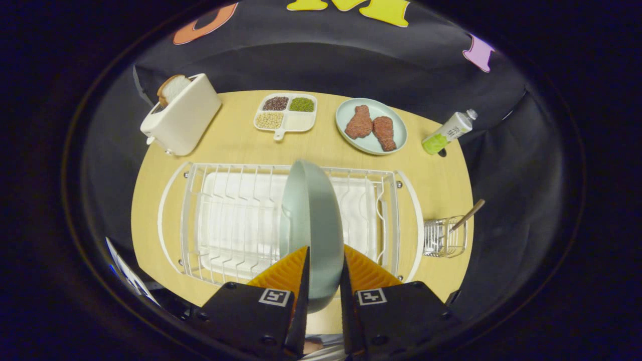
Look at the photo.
Given the desk located at (241, 145) and the white dish rack located at (235, 220), return the one farther from the camera.
the desk
Tell me the distance between the bottle located at (449, 131) and point (287, 125). Use mm.
427 mm
Say which is more distant from the camera: point (342, 276) or the bottle located at (449, 131).
the bottle located at (449, 131)
How far does the camera sit from point (396, 254) (mm)?
249 mm
